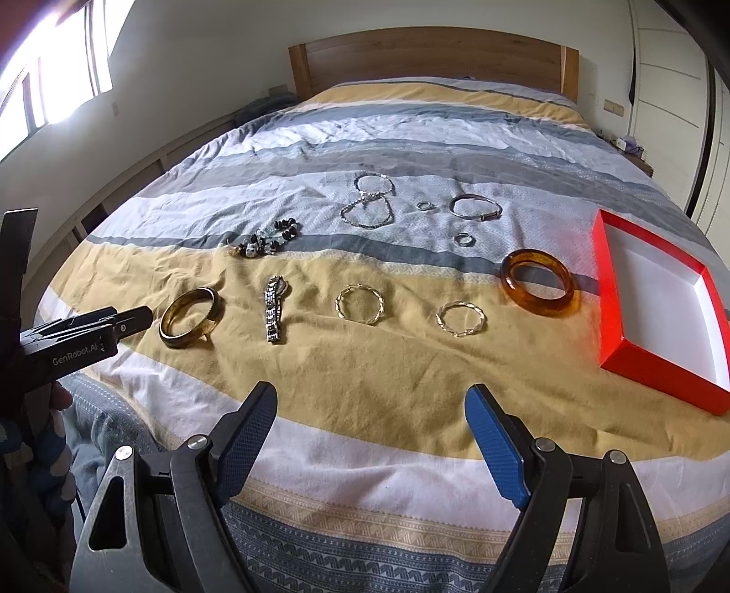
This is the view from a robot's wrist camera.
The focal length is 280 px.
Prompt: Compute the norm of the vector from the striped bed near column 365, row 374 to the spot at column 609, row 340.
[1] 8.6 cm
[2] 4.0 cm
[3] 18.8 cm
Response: 3

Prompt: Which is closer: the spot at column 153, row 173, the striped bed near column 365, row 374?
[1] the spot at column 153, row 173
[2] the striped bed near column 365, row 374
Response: 2

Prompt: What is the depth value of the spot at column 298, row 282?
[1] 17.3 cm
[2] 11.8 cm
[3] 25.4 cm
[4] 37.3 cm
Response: 3

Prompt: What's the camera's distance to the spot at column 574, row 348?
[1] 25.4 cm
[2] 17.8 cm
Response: 2

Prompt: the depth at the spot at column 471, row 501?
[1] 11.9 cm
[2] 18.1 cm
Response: 1

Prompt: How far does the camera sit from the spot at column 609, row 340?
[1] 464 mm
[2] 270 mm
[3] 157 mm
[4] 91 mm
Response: 3

